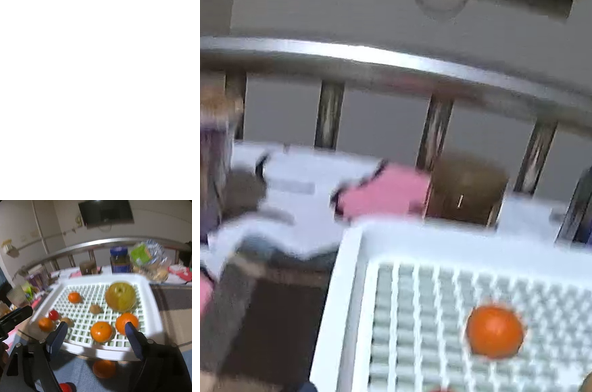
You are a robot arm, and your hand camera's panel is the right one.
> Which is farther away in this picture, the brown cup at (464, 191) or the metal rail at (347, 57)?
That's the metal rail.
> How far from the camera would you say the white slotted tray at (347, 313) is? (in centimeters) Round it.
I'd estimate 23 centimeters.
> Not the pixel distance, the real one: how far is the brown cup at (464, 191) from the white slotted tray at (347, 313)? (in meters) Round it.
The distance is about 0.17 meters.
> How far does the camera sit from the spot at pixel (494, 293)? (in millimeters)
Close to 306 millimeters.
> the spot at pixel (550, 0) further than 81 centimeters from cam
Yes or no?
yes
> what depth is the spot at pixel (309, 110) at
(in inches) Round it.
63 inches, roughly.
